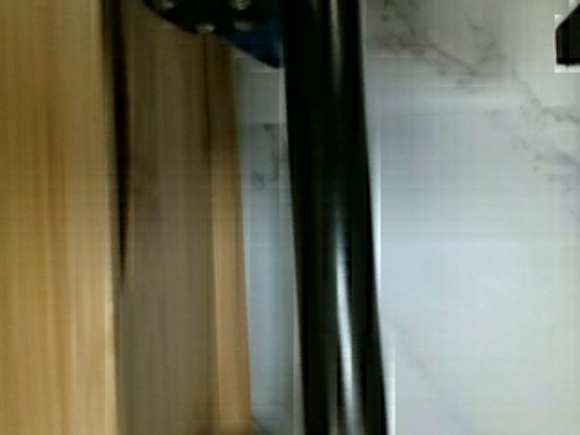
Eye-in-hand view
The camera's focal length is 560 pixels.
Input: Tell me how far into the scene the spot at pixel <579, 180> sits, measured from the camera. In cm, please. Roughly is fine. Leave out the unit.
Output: 22
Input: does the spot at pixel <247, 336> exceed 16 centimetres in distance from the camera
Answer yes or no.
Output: yes
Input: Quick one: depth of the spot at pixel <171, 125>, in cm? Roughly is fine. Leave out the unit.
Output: 15
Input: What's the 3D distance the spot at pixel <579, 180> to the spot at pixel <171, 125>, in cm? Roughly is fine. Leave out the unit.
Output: 16
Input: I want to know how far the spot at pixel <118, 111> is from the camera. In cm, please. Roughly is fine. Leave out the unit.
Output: 11
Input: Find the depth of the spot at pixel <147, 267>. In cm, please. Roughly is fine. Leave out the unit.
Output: 13
